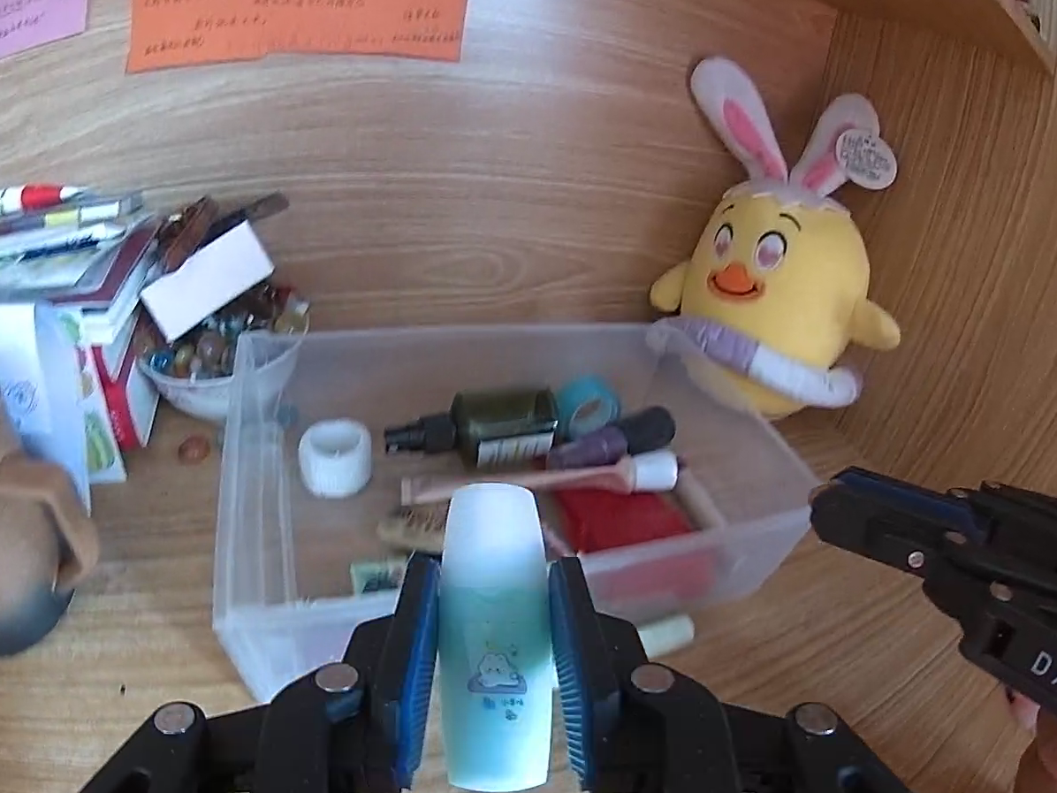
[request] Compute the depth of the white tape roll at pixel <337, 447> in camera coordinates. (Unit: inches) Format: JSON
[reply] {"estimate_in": 11.1}
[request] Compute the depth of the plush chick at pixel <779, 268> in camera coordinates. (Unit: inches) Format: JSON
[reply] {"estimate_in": 12.6}
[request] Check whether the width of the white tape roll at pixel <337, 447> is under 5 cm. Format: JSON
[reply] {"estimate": true}
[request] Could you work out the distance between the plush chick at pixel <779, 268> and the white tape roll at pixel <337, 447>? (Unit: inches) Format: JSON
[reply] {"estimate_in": 11.9}
